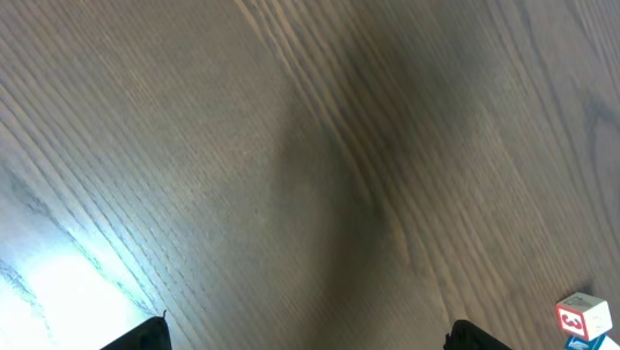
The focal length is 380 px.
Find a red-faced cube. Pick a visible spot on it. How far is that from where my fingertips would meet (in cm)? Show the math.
Where the fingertips would meet: pixel (305, 339), depth: about 9.5 cm
Red-faced cube: pixel (582, 310), depth: about 35.2 cm
Forward = object depth - fingertip depth = 35.2 - 9.5 = 25.7 cm
Right of the fingertips: about 26.0 cm
Down from the fingertips: about 6.5 cm
Total distance = sqrt(forward^2 + right^2 + down^2) = sqrt(25.7^2 + 26.0^2 + 6.5^2) = 37.1 cm
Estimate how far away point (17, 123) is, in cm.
24.3
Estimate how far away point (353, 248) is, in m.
0.31
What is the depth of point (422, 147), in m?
0.33
